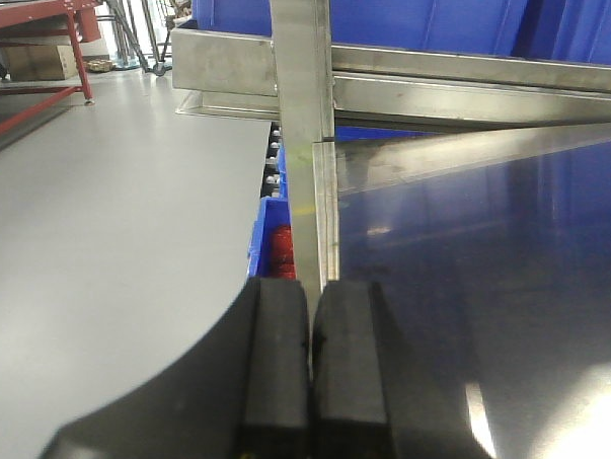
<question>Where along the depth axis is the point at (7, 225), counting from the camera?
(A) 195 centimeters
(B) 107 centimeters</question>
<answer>A</answer>
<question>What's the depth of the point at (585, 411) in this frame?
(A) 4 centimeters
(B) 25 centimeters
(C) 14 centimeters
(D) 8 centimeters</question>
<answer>B</answer>
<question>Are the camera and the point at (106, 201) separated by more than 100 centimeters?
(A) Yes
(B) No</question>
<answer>A</answer>
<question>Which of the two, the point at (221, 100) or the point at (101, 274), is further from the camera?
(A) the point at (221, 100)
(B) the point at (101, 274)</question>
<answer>B</answer>
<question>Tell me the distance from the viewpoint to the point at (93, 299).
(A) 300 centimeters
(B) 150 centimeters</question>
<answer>B</answer>
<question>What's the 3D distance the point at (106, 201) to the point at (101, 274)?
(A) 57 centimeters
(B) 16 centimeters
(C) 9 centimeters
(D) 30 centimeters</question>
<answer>A</answer>
